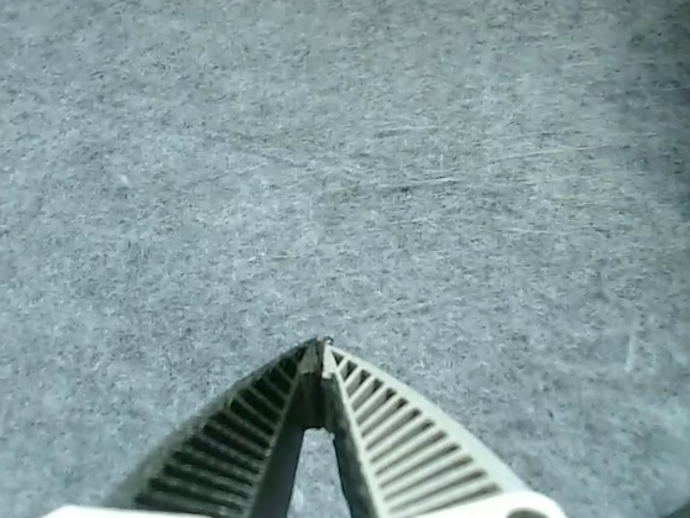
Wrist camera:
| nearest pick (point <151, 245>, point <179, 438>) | point <179, 438> |
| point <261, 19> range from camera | 0.258 meters |
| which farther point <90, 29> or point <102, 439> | point <90, 29> |
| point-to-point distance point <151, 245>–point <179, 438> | 0.133 meters |
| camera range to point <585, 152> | 0.211 meters |
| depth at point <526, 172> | 0.210 meters |
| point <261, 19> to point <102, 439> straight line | 0.189 meters |
